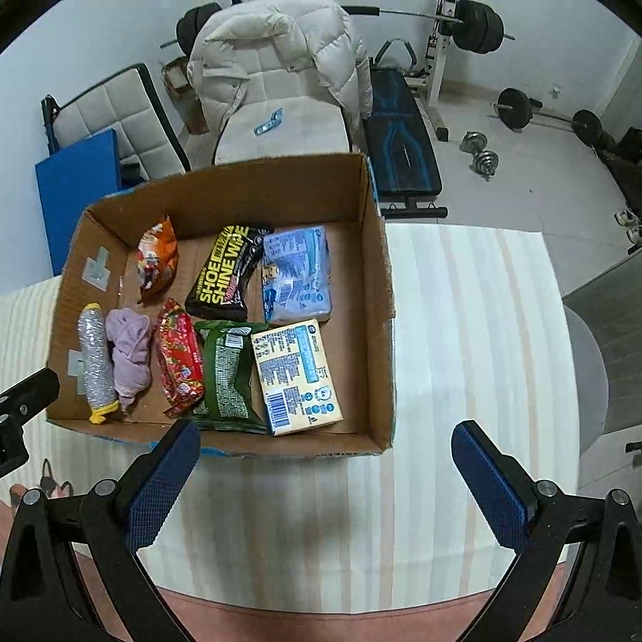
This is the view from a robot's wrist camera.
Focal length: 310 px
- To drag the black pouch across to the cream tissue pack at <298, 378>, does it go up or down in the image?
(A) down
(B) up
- (A) down
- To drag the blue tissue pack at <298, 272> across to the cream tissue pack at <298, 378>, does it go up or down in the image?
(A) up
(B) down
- (B) down
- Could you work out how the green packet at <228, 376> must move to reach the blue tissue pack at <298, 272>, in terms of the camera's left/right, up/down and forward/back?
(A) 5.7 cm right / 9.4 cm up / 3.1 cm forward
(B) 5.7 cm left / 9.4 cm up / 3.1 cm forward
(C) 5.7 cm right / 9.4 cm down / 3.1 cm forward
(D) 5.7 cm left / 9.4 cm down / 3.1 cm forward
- (A) 5.7 cm right / 9.4 cm up / 3.1 cm forward
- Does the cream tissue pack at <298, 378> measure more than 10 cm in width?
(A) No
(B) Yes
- (A) No
